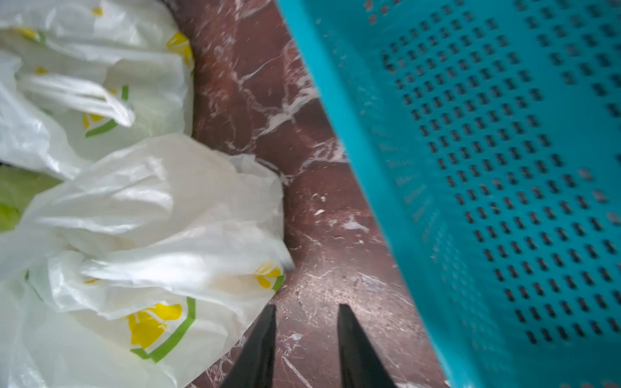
Work out how far point (292, 250) is from the camera's viewpoint.
250 mm

Now determine: point (281, 361) or point (397, 328), which is farther from the camera?
point (281, 361)

How much distance separates the camera from point (341, 258)?
226 mm

How far does the camera sit from point (187, 41)?
288 mm

What distance separates point (490, 231) from the camera?
173 mm

What's the as-the-crow-flies distance from point (187, 41) to point (281, 361)?
395 mm

Is the camera more than 390 mm away from point (481, 285)?
no

how far between point (397, 328) and point (481, 285)
81 mm

